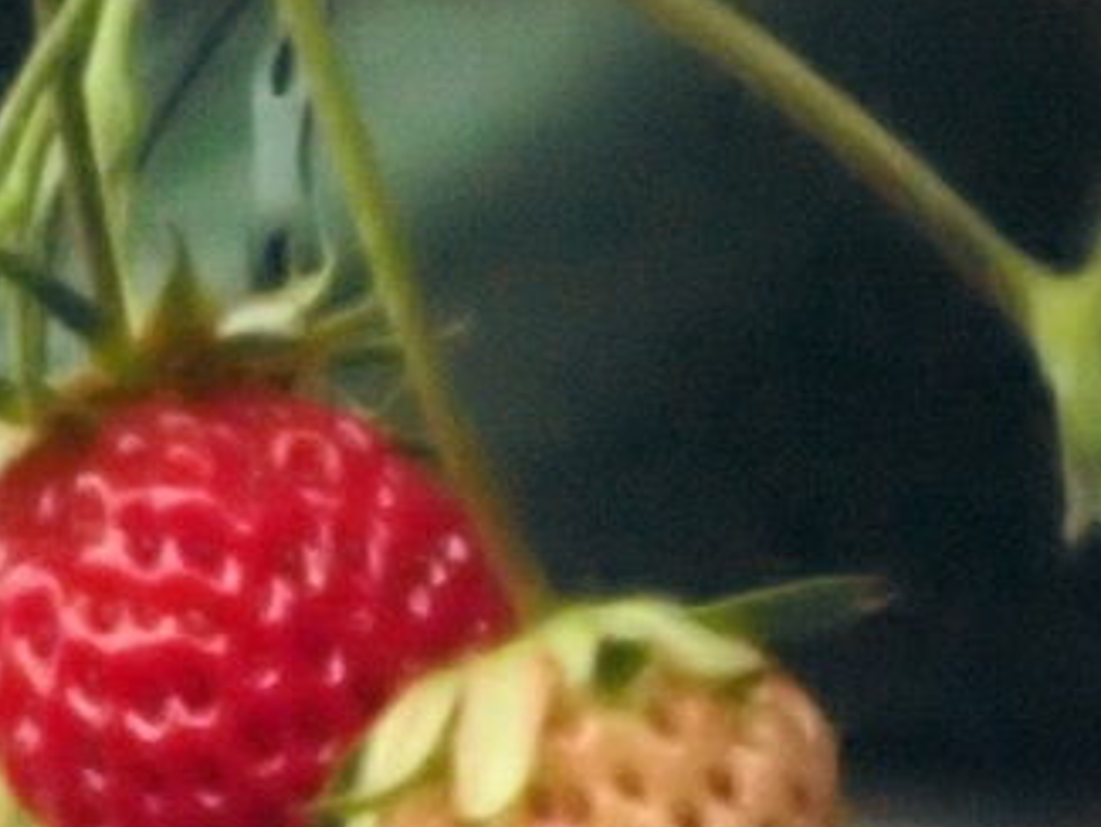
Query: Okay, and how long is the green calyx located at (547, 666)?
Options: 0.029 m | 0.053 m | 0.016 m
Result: 0.029 m
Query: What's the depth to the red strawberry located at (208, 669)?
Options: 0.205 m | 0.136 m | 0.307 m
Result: 0.136 m
